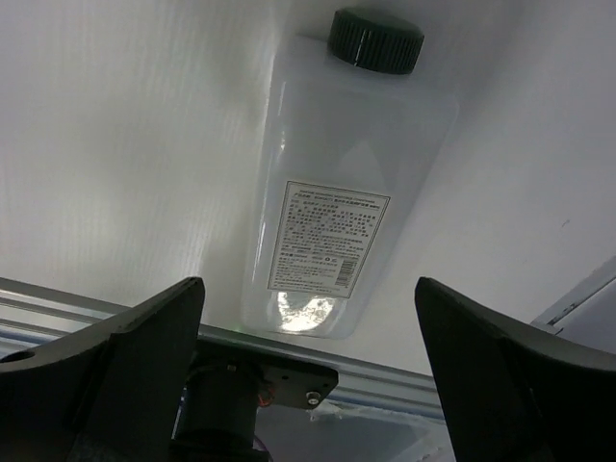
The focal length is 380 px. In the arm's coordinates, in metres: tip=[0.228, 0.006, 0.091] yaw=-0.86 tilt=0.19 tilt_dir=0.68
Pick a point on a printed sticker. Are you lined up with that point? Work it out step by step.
Printed sticker: at (332, 235)
Where the gripper would land: (307, 223)
Gap right in the image ~ 0.012 m
Gap up in the image ~ -0.008 m
Image right, in the arm's axes = (cos(yaw), sin(yaw)) = (cos(-0.86), sin(-0.86)) = (0.652, -0.758)
Image up, in the arm's axes = (-sin(yaw), cos(yaw)) = (0.758, 0.652)
Move = gap right * image right + gap up * image up = 0.012 * (0.652, -0.758) + (-0.008) * (0.758, 0.652) = (0.002, -0.014) m
New position = tip + move = (0.228, 0.006) + (0.002, -0.014) = (0.230, -0.008) m
Distance to move = sqrt(0.002**2 + (-0.014)**2) = 0.014 m
Lined up (within 0.02 m)? 0.014 < 0.02, so yes
